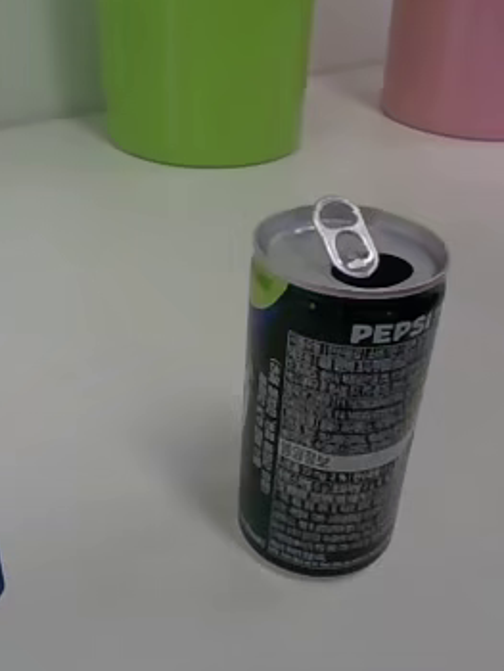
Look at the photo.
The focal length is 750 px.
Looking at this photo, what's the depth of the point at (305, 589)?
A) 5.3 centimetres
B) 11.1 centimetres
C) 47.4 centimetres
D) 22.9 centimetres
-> D) 22.9 centimetres
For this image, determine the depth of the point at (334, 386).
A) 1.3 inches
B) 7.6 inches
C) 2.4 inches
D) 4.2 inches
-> B) 7.6 inches
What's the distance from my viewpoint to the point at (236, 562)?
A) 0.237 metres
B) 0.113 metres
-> A) 0.237 metres
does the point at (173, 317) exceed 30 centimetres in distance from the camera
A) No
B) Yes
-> B) Yes
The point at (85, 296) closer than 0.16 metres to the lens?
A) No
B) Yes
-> A) No
